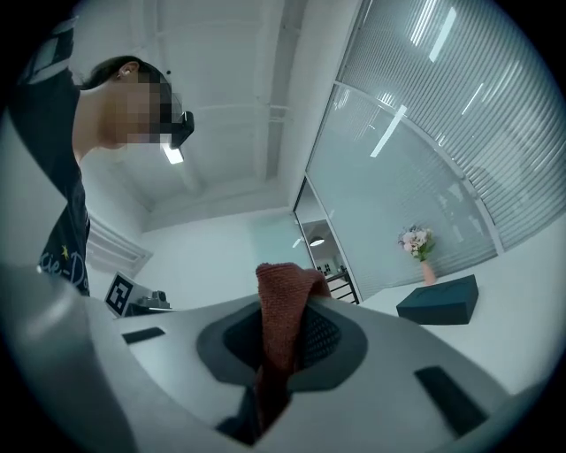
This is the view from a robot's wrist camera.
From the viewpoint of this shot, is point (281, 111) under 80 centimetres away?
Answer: no
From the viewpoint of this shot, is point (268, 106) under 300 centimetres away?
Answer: yes
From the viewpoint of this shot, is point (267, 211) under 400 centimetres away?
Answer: yes
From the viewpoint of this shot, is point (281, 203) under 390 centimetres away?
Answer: yes
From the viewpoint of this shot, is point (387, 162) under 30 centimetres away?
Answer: no
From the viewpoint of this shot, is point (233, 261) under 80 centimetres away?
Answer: no
